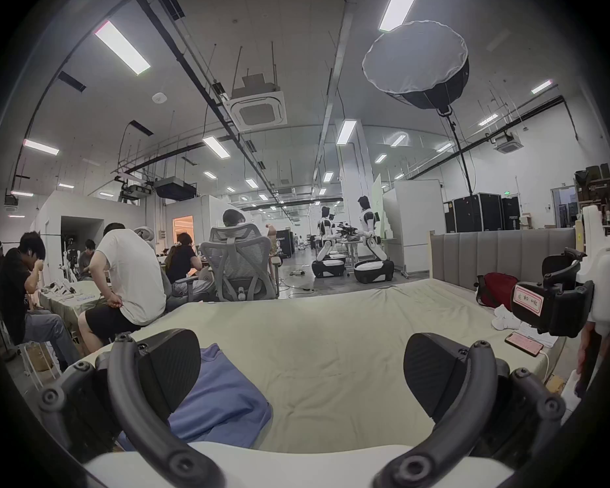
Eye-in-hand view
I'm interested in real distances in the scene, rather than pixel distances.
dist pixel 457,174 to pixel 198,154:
9.98 metres.
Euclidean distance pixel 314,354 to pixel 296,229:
7.56 metres.
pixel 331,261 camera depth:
4.00 metres.
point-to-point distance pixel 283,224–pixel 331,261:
4.57 metres.
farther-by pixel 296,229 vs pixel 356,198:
2.13 metres.
